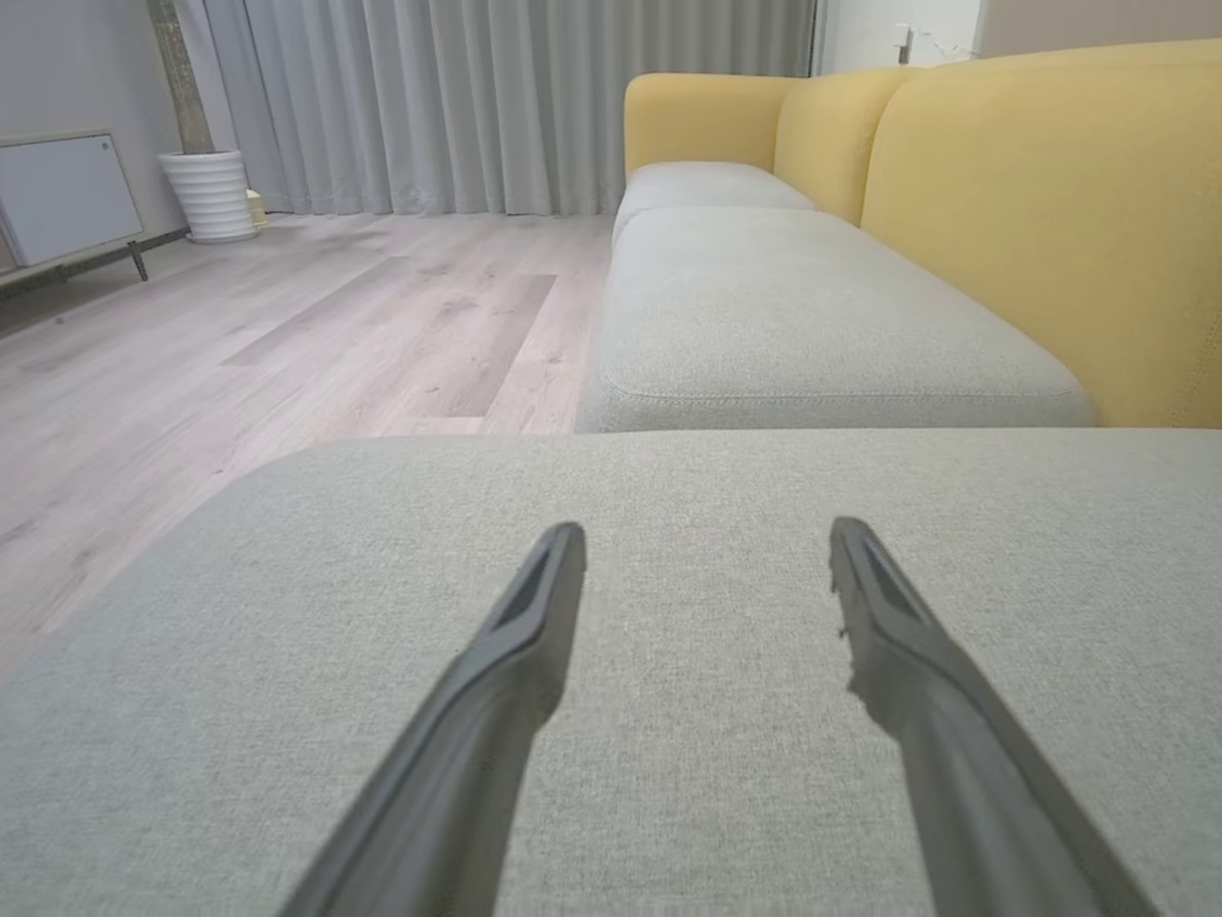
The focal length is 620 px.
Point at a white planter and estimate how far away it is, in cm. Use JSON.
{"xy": [208, 173], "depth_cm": 262.0}
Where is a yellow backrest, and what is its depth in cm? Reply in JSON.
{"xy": [1220, 208], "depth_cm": 56.1}
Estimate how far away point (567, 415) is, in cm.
132.4
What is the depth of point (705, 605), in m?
0.293
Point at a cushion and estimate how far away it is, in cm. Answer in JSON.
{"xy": [779, 326], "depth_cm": 70.8}
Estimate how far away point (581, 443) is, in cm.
46.0
